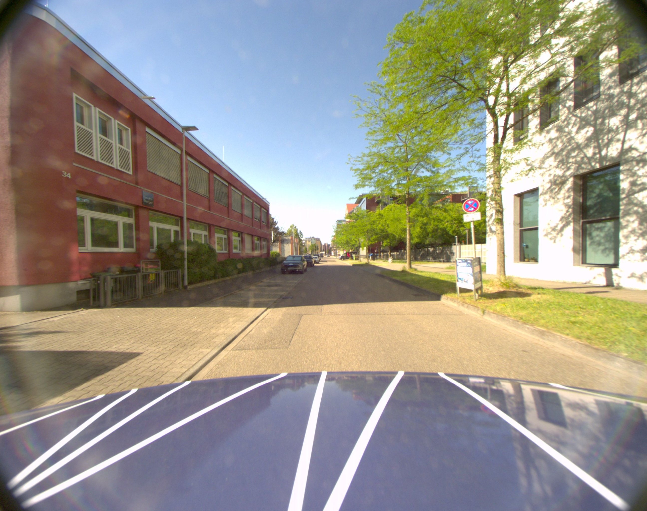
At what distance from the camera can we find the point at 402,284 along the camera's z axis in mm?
11483

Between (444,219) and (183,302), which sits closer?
(183,302)

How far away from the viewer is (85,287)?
6.23m

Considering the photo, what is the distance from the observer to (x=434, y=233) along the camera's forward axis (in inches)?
1436

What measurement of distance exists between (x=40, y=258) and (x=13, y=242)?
0.64 m

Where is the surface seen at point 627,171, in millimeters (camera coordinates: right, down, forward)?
(10325, -2953, 7758)

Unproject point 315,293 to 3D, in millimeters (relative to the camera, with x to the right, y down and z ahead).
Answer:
(-401, 1556, 10131)

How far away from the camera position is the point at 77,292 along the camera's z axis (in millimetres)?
7145

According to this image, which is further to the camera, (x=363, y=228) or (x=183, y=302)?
(x=363, y=228)

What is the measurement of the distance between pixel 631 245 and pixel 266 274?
63.5 ft

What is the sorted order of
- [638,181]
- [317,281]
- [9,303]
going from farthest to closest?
[317,281], [638,181], [9,303]

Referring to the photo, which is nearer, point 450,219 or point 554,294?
point 554,294

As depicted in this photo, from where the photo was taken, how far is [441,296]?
809 centimetres

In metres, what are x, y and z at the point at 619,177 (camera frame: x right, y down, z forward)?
(10.32, -2.83, 7.95)

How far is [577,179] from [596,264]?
3559mm

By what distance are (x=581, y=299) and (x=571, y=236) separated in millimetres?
4280

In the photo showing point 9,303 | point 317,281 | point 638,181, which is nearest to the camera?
point 9,303

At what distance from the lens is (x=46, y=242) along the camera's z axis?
636 cm

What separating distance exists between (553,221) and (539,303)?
6.41 m

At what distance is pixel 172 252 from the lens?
966cm

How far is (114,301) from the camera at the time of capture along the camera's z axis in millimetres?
7110

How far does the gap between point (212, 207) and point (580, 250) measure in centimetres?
1973

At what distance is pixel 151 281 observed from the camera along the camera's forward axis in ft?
27.6
